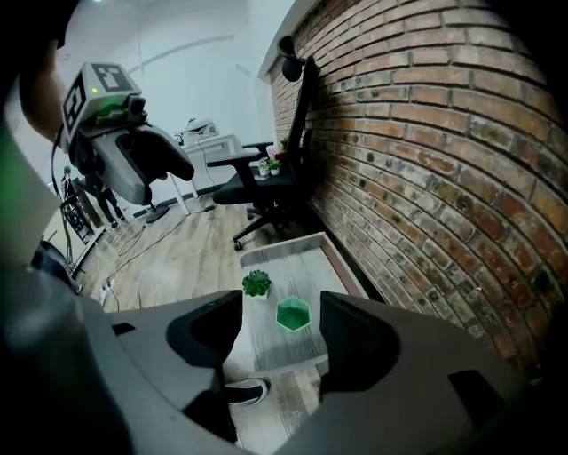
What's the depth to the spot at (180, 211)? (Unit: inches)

The spot at (180, 211) sits about 65.1 in away.

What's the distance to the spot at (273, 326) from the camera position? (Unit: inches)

It's 11.5 in away.

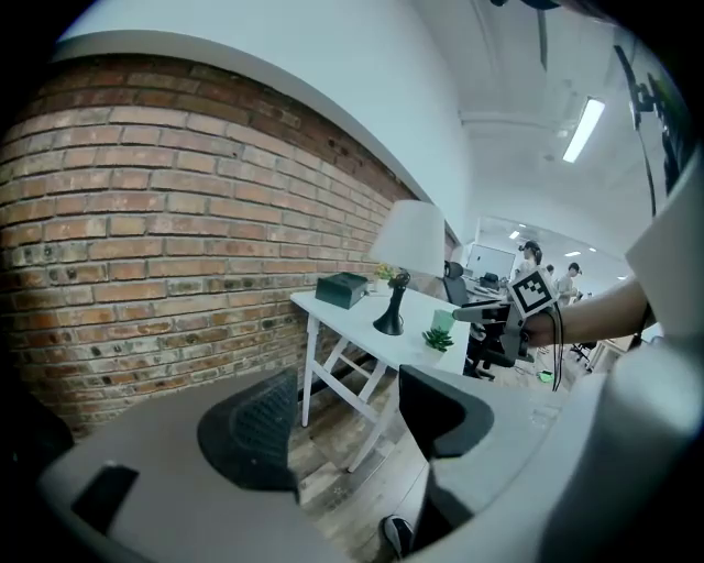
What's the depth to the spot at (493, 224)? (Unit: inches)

The spot at (493, 224) sits about 141.9 in away.

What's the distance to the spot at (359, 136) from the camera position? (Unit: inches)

It's 22.6 in away.

